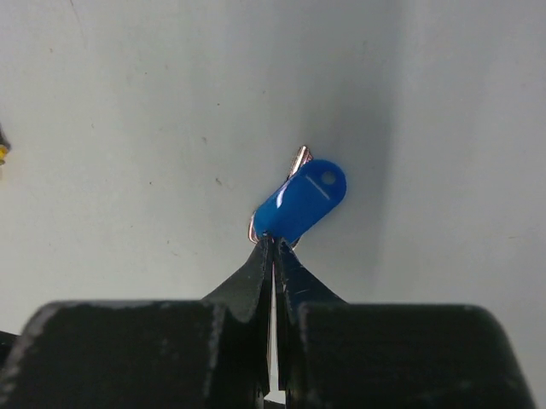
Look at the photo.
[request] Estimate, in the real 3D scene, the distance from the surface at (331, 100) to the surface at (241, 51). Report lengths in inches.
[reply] 1.7
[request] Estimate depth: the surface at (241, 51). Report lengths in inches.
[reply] 5.4
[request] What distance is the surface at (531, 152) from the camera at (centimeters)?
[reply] 11.5
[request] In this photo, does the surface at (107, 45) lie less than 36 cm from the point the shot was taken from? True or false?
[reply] true
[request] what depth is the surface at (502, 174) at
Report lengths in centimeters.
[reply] 12.0
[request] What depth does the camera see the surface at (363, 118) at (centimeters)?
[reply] 13.0
